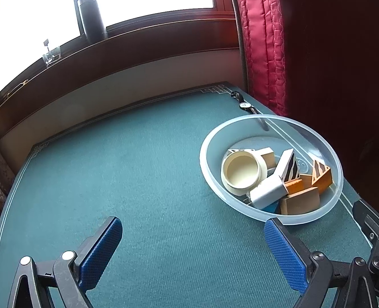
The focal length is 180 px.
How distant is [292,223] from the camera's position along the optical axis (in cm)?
15.1

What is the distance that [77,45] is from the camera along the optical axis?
0.404 metres

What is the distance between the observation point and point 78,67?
1.319ft

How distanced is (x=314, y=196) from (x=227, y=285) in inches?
5.90

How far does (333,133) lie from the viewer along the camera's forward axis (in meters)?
0.430

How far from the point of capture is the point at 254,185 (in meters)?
0.204

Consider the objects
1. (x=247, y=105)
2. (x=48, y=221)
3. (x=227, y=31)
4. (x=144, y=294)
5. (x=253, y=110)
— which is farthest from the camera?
(x=227, y=31)

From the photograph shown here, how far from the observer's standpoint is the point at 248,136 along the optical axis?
12.65 inches

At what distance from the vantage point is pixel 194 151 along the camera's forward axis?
0.314 metres

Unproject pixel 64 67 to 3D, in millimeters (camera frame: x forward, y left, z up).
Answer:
(381, 373, 270)

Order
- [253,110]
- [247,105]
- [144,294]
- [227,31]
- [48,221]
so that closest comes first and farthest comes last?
[144,294], [48,221], [253,110], [247,105], [227,31]

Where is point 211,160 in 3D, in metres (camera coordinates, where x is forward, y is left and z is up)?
(0.264, -0.033, -0.010)

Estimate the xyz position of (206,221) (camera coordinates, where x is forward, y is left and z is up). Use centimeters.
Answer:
(20.9, -2.1, -8.4)

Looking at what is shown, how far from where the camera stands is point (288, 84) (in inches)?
13.02

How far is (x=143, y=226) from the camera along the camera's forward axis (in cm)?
21.3

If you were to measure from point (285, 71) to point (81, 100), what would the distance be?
1.892 feet

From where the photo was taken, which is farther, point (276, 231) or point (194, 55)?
point (194, 55)

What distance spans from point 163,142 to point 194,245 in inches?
8.47

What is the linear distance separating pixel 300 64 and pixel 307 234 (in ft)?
1.143

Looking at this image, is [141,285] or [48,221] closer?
[141,285]

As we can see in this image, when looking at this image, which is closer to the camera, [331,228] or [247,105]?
[331,228]

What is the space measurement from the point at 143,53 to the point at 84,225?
0.463 meters

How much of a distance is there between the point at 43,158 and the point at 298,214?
61.2cm
